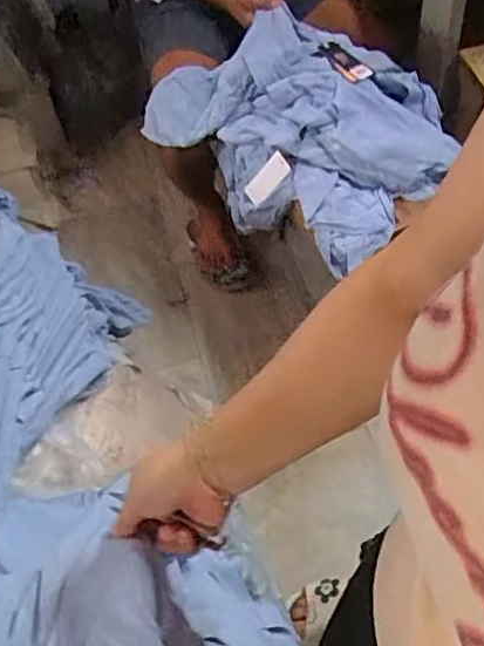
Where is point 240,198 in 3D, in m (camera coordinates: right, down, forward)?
(0.000, -0.255, 1.340)

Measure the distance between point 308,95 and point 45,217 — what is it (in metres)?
1.158

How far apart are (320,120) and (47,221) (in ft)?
3.821

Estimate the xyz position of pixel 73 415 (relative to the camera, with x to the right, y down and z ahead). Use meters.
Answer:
(-0.241, 0.132, 0.973)

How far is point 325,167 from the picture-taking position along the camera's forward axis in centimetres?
120.1

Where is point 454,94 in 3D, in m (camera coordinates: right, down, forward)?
(0.495, -0.533, 1.485)

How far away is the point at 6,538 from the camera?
69.8 centimetres

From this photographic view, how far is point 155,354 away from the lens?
1.677 meters

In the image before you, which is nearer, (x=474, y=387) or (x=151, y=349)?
(x=474, y=387)

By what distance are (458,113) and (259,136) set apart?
22.45 inches

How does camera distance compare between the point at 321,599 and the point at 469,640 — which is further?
the point at 321,599

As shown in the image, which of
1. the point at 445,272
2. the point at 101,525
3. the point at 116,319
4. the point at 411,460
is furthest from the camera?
the point at 116,319

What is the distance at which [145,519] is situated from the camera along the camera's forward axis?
0.513 meters

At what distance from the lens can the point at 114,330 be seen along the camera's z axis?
130.7cm

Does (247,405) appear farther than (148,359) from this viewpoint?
No

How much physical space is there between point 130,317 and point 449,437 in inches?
45.72

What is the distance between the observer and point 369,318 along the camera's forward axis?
1.369 ft

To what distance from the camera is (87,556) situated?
2.174ft

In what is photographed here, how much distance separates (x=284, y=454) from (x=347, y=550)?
875 millimetres

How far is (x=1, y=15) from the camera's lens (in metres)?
1.708

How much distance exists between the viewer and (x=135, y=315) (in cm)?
137.5

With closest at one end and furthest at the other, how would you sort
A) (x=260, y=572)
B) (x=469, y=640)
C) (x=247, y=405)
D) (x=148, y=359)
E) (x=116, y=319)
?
1. (x=469, y=640)
2. (x=247, y=405)
3. (x=260, y=572)
4. (x=116, y=319)
5. (x=148, y=359)

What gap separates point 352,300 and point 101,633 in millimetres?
296
